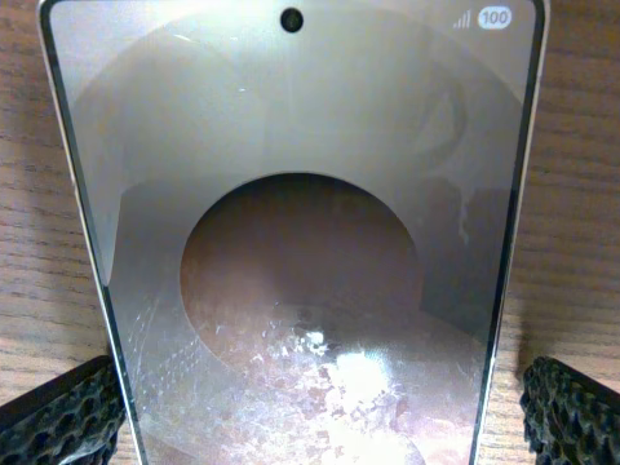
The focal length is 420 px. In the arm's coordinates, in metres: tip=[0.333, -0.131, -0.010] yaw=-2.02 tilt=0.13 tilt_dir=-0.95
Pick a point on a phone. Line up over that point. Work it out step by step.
Phone: at (296, 133)
Going straight down, the gripper lands at: (323, 381)
Error right in the image ≈ -0.005 m
Error up in the image ≈ 0.055 m
Image right, in the arm's axes = (cos(yaw), sin(yaw)) = (cos(-2.02), sin(-2.02)) = (-0.434, -0.901)
Image up, in the arm's axes = (-sin(yaw), cos(yaw)) = (0.901, -0.434)
Move = error right × image right + error up × image up = -0.005 × (-0.434, -0.901) + 0.055 × (0.901, -0.434) = (0.052, -0.019) m
Target = tip + move = (0.333, -0.131) + (0.052, -0.019) = (0.385, -0.150) m
Length of the move = √(0.052² + (-0.019)²) = 0.055 m
Already lined up (within 0.02 m)? 0.055 ≥ 0.02, so no
